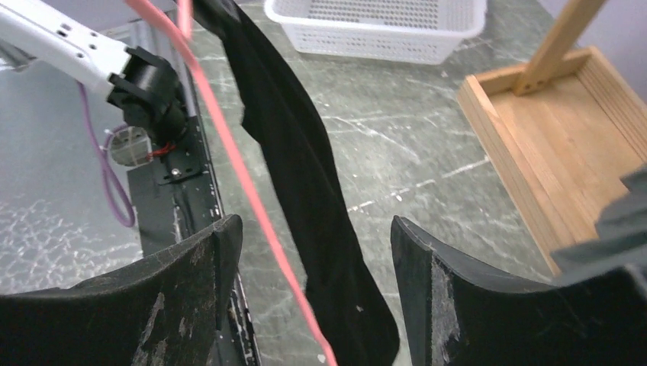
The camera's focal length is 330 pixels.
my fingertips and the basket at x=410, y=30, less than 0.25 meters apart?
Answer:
no
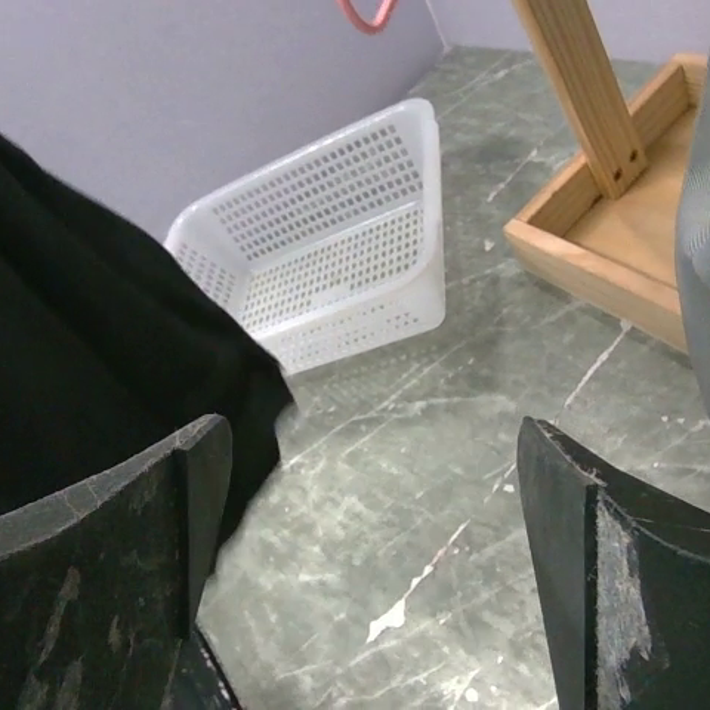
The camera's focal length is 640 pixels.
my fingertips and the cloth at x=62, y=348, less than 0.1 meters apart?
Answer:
no
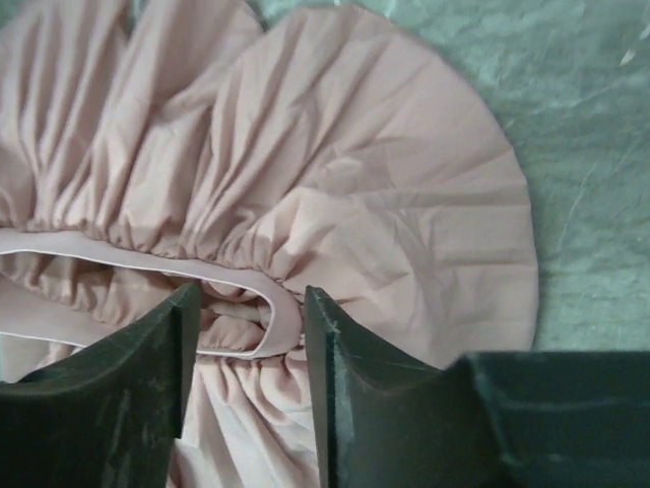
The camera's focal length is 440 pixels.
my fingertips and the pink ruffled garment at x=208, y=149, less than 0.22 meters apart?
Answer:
yes
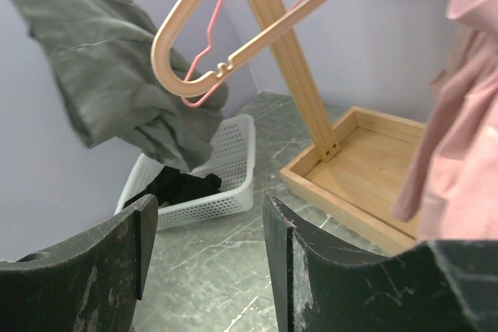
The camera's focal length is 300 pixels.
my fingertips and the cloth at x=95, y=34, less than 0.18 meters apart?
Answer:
no
